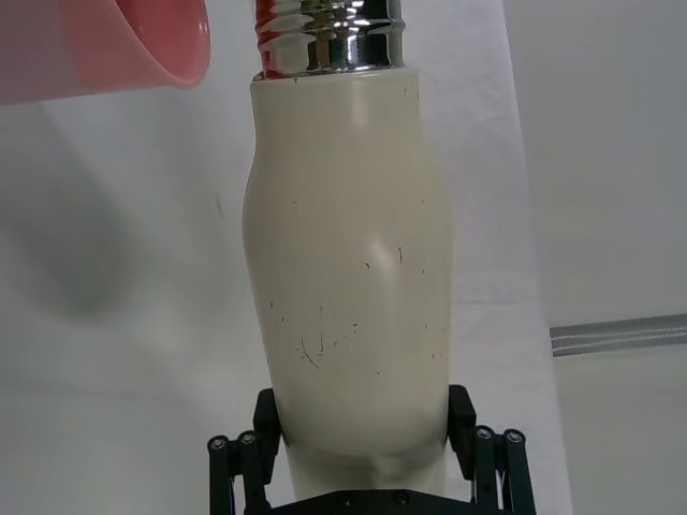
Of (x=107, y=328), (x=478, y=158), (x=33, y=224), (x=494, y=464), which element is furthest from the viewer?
(x=478, y=158)

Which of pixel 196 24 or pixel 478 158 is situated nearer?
pixel 196 24

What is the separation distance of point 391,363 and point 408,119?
69 millimetres

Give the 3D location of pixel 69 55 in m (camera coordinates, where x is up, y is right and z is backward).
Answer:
(0.056, -0.074, -0.111)

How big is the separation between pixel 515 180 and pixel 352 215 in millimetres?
456

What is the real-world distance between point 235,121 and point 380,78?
33.3 centimetres

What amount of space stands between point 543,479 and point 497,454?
1.566ft

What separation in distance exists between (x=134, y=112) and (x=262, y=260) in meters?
0.187

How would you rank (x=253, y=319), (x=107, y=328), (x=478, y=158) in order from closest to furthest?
(x=107, y=328) → (x=253, y=319) → (x=478, y=158)

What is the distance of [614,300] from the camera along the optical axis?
0.678m

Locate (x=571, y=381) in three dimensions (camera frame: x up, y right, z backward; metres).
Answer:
(-0.195, 0.372, -0.699)

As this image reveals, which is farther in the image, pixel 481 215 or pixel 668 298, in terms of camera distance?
pixel 668 298

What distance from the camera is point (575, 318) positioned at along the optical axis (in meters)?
0.688

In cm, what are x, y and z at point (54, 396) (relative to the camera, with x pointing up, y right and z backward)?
(-5.3, -11.8, -16.9)

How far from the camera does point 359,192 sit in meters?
0.106

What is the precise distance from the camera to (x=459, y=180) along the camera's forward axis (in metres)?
0.517

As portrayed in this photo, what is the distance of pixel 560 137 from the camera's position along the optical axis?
2.164ft

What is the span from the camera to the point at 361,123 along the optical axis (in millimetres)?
102

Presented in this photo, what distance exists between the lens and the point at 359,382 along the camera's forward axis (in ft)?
0.417

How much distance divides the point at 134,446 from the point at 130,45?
0.185m

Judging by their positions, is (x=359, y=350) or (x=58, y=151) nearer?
(x=359, y=350)

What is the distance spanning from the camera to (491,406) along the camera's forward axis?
528 mm

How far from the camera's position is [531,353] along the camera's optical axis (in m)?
0.516
